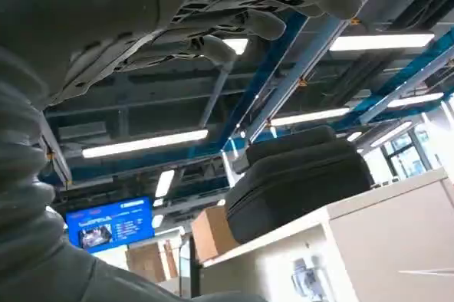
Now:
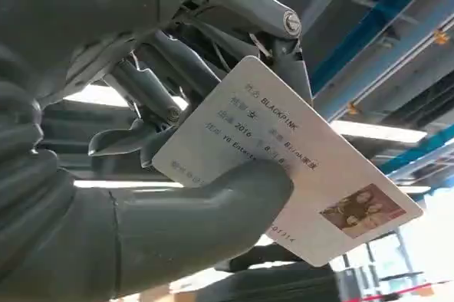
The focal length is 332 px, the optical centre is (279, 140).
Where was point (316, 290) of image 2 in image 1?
[340, 166]
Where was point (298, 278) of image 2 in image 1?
[322, 157]
